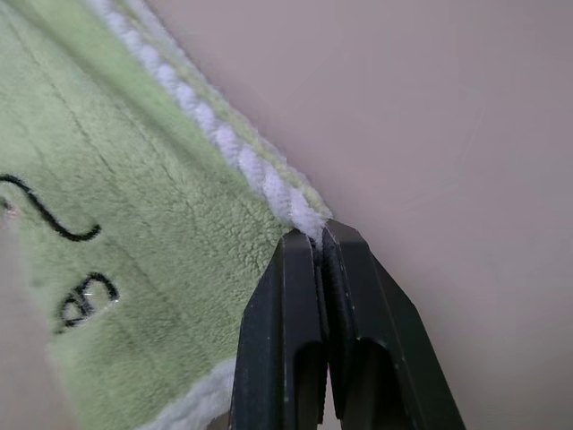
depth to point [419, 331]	62 millimetres
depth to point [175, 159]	103 millimetres
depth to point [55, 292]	101 millimetres
